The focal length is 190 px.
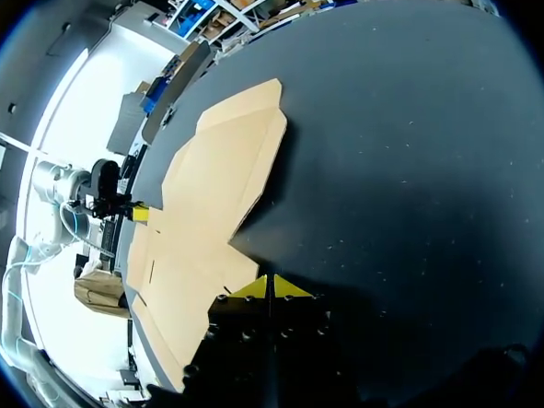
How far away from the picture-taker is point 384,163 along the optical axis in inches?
3.80

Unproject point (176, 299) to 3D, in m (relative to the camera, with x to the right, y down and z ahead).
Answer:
(-0.116, 0.115, 0.193)

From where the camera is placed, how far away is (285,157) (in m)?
0.147

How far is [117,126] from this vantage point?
6.774ft

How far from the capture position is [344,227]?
102mm

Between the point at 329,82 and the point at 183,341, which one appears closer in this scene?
the point at 329,82

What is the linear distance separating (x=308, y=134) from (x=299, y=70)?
102 millimetres

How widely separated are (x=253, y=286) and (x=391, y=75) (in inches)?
6.90

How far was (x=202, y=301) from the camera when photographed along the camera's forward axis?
0.161m

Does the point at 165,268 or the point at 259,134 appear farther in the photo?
the point at 165,268

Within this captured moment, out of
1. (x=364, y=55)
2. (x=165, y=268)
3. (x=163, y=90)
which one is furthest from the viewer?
(x=163, y=90)

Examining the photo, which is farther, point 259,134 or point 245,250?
point 259,134

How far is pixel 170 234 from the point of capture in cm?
24.5

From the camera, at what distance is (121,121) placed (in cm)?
208.0

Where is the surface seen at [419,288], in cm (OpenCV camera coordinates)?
(7.0, 4.0, 6.6)

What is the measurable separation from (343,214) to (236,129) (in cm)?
16.5

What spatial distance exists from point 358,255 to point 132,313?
0.508m

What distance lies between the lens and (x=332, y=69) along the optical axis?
0.476 feet

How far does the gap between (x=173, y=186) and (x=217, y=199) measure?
0.475 ft

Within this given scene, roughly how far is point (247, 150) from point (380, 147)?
123 millimetres

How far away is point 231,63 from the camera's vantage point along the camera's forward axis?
35.4 centimetres

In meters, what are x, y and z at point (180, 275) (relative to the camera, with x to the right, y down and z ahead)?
(-0.107, 0.084, 0.199)

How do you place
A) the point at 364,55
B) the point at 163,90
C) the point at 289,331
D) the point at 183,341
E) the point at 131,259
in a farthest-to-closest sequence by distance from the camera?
the point at 163,90, the point at 131,259, the point at 183,341, the point at 364,55, the point at 289,331
